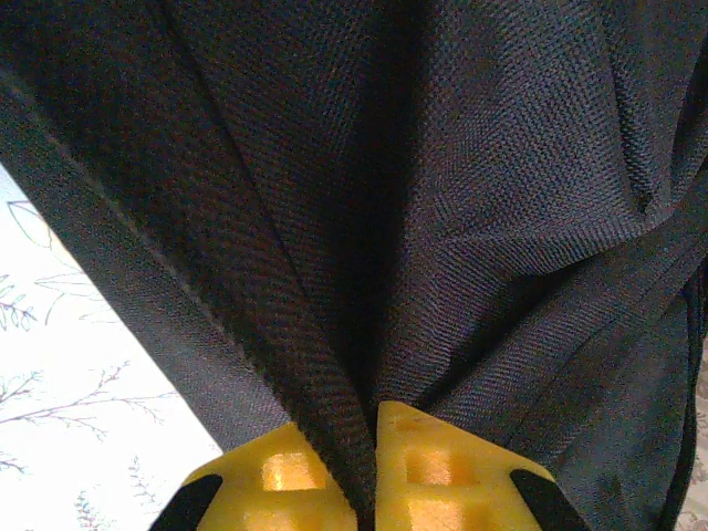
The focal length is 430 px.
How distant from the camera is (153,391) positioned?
16.3 centimetres

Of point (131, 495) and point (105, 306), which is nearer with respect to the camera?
point (105, 306)

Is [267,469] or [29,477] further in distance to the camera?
[29,477]

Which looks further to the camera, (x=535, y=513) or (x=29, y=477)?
(x=29, y=477)

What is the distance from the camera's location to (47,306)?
136mm

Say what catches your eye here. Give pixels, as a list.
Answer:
- student bag (465, 188)

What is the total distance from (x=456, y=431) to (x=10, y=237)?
5.36 inches

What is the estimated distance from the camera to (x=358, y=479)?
0.208 ft

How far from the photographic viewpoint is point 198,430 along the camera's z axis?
0.586 feet

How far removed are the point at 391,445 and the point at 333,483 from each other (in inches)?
0.44

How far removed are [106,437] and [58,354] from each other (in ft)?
0.12

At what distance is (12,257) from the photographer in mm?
128

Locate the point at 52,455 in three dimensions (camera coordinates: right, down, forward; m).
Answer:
(-0.105, 0.065, 0.147)

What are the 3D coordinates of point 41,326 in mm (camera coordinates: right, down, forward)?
(-101, 19, 137)

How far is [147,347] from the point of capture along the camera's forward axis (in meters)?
0.15

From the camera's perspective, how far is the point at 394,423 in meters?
0.08

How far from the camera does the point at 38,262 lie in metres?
0.13
